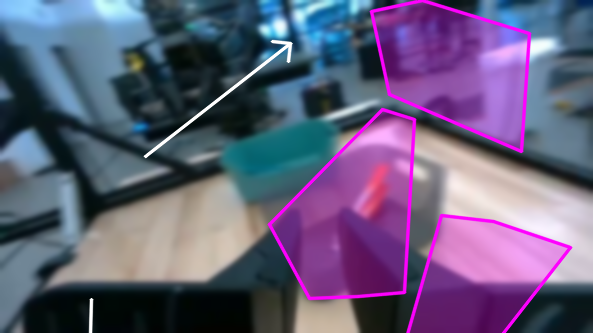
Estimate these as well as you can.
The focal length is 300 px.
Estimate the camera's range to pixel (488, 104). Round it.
About 2.1m from the camera.
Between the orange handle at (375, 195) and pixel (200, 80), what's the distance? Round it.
Close to 0.3m.
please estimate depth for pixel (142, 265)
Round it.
About 0.4m.
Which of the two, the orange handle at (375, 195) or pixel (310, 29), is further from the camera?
Pixel (310, 29) lies farther out.
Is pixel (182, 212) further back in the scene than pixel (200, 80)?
yes
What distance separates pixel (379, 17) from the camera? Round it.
Close to 4.6m.
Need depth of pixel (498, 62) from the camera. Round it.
Depth: 2.0m.
